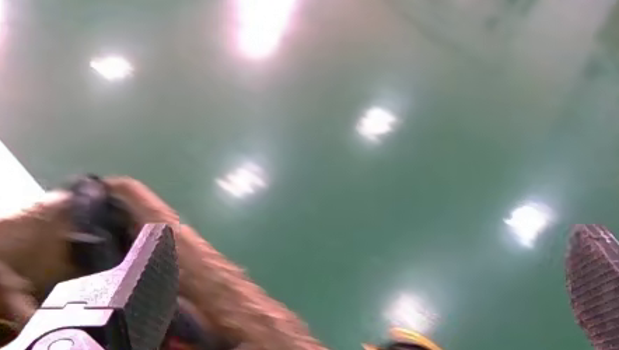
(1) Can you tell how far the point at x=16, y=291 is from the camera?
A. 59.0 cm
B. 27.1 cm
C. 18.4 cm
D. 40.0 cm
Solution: D
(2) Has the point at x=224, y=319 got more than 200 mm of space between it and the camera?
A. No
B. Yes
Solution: B
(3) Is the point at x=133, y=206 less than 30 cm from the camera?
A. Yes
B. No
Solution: B
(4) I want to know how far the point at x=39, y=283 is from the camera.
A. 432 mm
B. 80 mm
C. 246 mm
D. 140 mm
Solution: A
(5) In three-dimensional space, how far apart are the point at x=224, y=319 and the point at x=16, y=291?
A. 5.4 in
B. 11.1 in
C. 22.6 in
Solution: A
